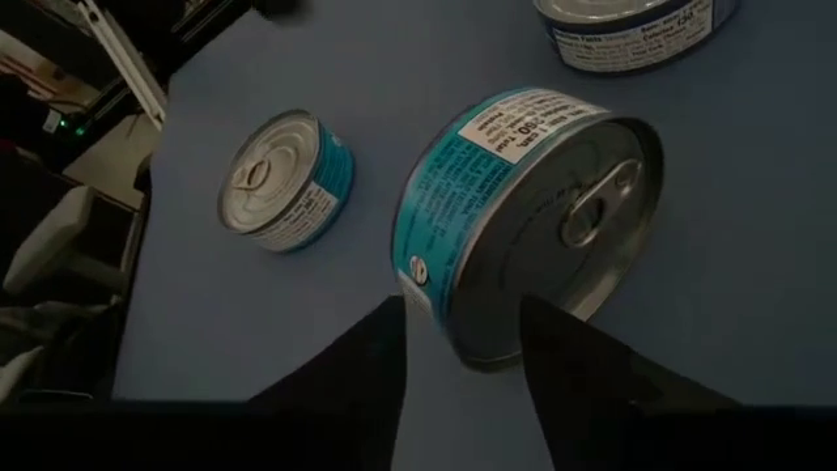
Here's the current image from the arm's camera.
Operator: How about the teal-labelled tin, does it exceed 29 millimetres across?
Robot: Yes.
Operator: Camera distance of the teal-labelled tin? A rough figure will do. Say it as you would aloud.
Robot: One hundred ten millimetres.
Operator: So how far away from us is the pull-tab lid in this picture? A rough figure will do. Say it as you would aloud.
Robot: One hundred twenty-eight millimetres.
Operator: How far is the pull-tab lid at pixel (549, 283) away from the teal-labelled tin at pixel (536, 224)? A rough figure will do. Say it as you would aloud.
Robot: Twenty-seven millimetres.
